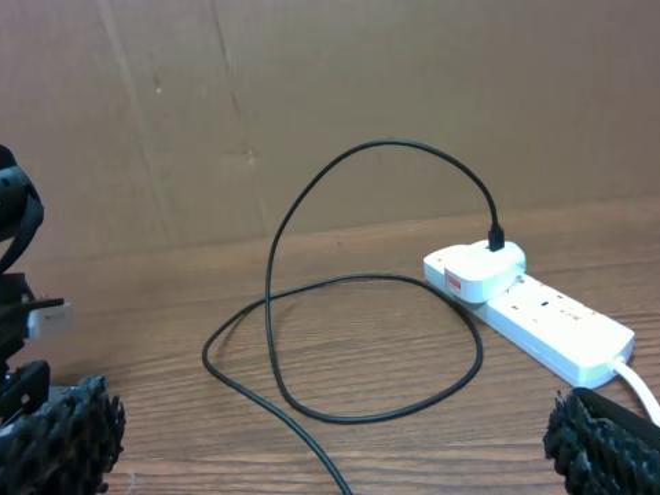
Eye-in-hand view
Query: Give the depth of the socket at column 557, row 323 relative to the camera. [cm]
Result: 34.0 cm
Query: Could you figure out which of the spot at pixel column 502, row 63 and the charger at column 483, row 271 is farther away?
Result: the spot at pixel column 502, row 63
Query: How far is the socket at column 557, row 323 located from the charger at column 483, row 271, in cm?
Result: 7.1 cm
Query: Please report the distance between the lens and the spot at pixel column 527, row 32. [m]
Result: 0.509 m
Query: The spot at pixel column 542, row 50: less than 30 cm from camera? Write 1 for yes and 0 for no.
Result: 0
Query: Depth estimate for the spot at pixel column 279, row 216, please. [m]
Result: 0.645 m
